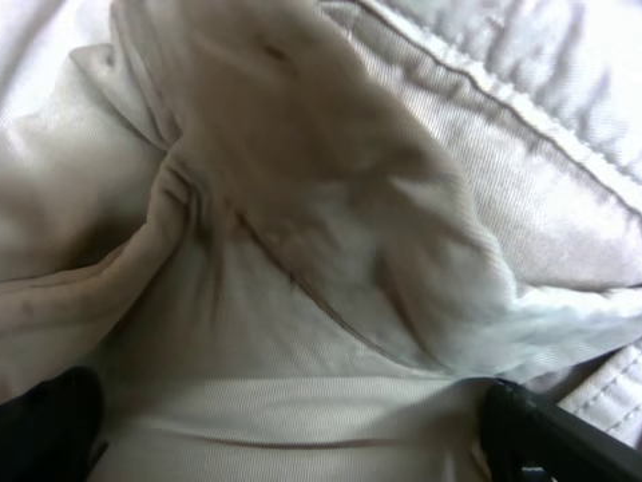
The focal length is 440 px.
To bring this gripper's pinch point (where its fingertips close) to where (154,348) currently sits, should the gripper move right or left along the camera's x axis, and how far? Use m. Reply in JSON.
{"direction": "left", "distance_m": 0.031}

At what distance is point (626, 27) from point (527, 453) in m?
0.119

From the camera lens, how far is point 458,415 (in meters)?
0.102

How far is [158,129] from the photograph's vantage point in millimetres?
104

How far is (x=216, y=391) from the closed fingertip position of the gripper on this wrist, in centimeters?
1.6

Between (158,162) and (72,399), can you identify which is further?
(158,162)

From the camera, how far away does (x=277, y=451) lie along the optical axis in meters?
0.096

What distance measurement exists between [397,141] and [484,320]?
44mm

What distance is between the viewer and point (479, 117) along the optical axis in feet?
0.373

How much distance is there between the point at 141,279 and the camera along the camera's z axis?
0.318 feet

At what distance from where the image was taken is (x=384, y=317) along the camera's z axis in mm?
101

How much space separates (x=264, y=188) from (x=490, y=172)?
57 millimetres

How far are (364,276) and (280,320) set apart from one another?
0.072 feet

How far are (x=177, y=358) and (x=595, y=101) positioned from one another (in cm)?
12.4

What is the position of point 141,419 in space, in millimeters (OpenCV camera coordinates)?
(-40, 40, 94)

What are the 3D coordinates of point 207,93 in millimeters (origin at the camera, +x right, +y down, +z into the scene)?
(-28, -36, 105)

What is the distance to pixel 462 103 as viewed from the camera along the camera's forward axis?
0.373ft

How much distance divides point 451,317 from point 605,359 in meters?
0.041

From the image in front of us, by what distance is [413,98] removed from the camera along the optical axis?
0.112 m

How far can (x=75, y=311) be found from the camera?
0.092 m

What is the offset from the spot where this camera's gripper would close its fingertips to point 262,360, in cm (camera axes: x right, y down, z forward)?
(-0.6, -0.7, 0.3)

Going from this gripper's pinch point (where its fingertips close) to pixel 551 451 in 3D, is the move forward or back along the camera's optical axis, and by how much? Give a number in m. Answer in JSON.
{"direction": "back", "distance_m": 0.020}

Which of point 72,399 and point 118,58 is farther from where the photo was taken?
point 118,58

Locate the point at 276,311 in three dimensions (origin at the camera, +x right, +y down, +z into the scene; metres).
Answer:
(-0.011, 0.016, 0.100)
